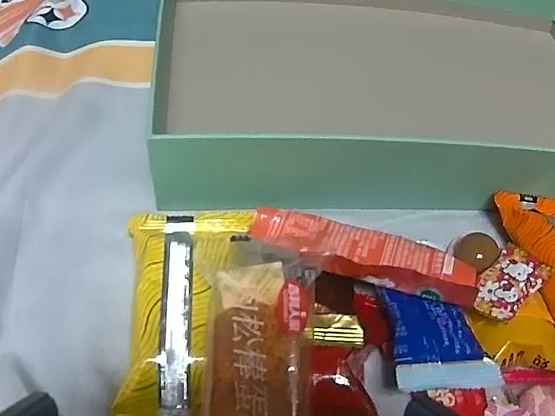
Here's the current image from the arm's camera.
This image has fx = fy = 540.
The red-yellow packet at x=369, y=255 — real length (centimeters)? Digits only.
12.0
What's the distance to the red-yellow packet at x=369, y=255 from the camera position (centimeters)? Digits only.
25.9
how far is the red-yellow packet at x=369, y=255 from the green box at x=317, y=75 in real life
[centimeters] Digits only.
17.9
